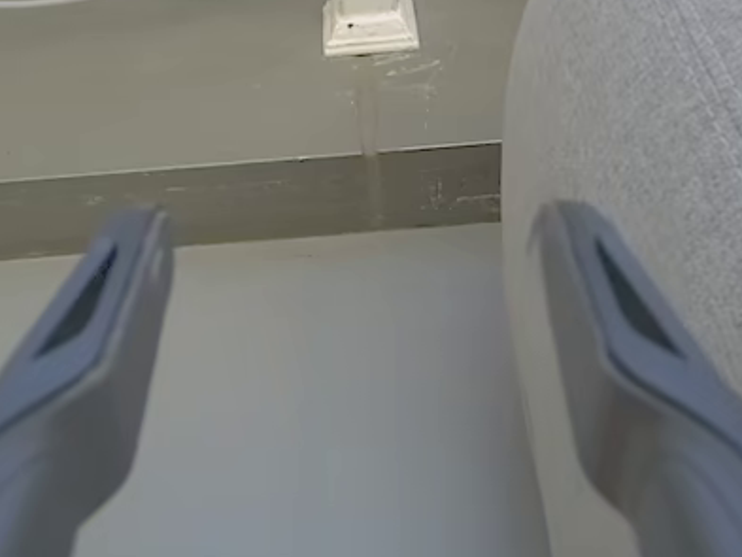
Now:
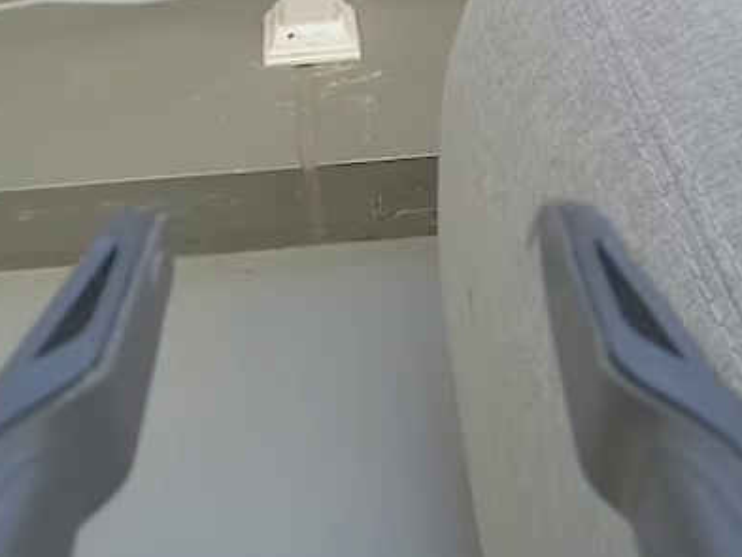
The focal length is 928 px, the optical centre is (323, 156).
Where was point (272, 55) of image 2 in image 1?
[332, 45]
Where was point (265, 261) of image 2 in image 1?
[325, 247]
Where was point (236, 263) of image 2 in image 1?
[298, 248]
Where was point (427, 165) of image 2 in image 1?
[489, 151]
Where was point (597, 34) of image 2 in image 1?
[668, 14]
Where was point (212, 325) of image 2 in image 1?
[274, 308]
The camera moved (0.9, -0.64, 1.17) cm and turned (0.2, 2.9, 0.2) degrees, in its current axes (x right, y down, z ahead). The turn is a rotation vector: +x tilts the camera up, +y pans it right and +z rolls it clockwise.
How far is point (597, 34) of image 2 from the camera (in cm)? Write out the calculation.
Same point in image 1: (668, 14)
Lens distortion: small
With the camera's turn undone = (668, 14) rotated by (-0.2, -2.9, -0.2) degrees = (615, 19)
Parallax in x = 615 - 597 = 18 px
Pixels from centre = 615 - 323 = 292 px
Depth = (focal length * move right - pixels from centre * move ahead) / parallax = (928 * 0.9 - 292 * 1.17) / 18 = (835.2 - 341.64) / 18 = 493.56 / 18 = 27.4 cm
